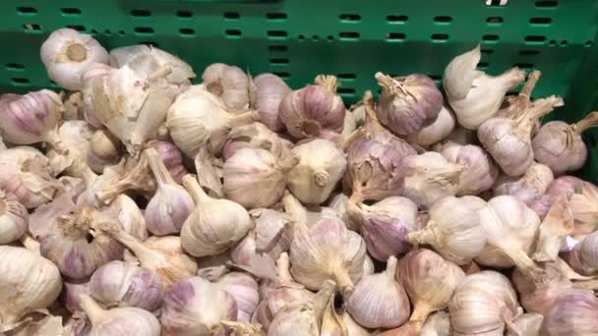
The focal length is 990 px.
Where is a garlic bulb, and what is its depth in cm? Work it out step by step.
Position in the image: (156, 255)
Edge pixels: (100, 225), (194, 274)
Size in the image = sqrt((194 - 100)^2 + (274 - 225)^2) = 106 px
Physical size ≈ 7.9 cm
Distance from the camera = focal length * physical size / size in the image = 990 * 7.9 / 106 = 73.8 cm
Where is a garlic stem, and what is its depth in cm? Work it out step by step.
Position in the image: (158, 168)
Edge pixels: (147, 148), (168, 184)
Size in the image = sqrt((168 - 147)^2 + (184 - 148)^2) = 42 px
Physical size ≈ 3.2 cm
Distance from the camera = focal length * physical size / size in the image = 990 * 3.2 / 42 = 75.4 cm
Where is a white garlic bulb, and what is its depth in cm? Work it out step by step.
Position in the image: (202, 121)
Edge pixels: (166, 122), (257, 118)
Size in the image = sqrt((257 - 166)^2 + (122 - 118)^2) = 91 px
Physical size ≈ 7.1 cm
Distance from the camera = focal length * physical size / size in the image = 990 * 7.1 / 91 = 77.2 cm
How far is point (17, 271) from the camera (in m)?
0.705
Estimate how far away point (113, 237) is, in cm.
73.5
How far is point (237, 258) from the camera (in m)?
0.751
